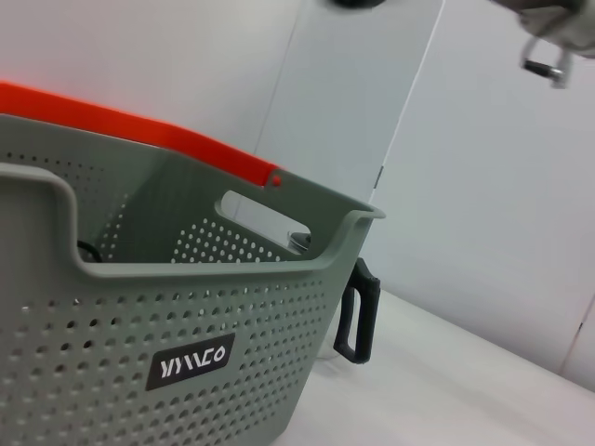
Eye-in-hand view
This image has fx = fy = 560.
Estimate the distance between the camera and point (434, 194).
A. 485 mm
B. 1998 mm
C. 984 mm
C
Estimate the distance between the camera and point (34, 337).
A. 223 mm
B. 125 mm
A
Estimate the distance between the camera and point (408, 125).
A. 648 mm
B. 1010 mm
C. 1575 mm
B
Estimate the distance between the camera and point (334, 229).
A. 176 mm
B. 283 mm
C. 454 mm
C
